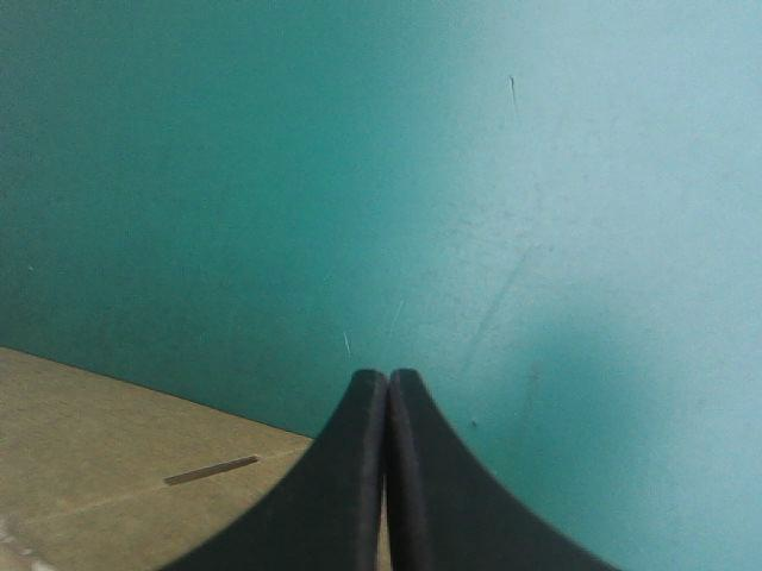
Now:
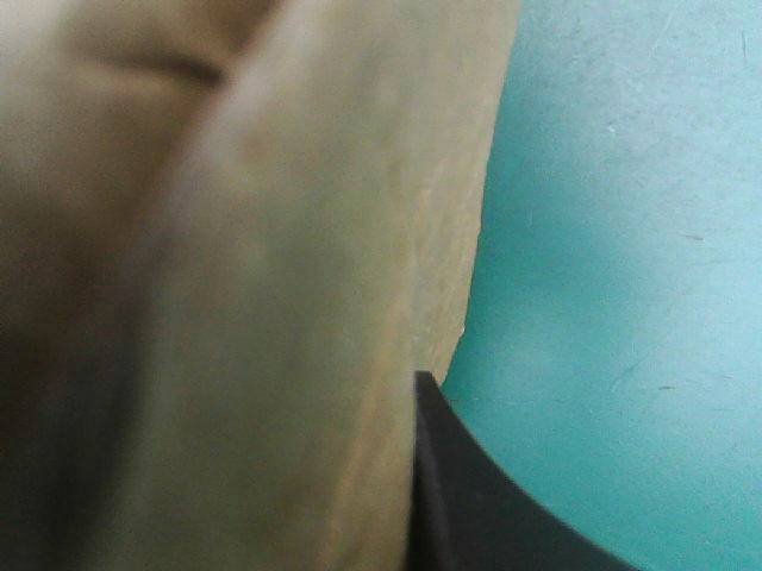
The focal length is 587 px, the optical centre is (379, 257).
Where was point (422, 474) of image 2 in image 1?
on the gripper
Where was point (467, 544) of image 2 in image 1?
on the gripper
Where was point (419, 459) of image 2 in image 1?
on the gripper
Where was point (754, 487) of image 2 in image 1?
out of view
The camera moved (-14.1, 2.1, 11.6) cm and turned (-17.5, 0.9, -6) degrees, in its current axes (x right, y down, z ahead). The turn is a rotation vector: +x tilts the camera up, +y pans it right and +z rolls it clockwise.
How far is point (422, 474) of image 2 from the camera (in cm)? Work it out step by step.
In image 1: it moves with the camera, so can't triangulate
Estimated depth ~ 8.1 cm
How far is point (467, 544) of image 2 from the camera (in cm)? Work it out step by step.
In image 1: it moves with the camera, so can't triangulate
Estimated depth ~ 6.4 cm
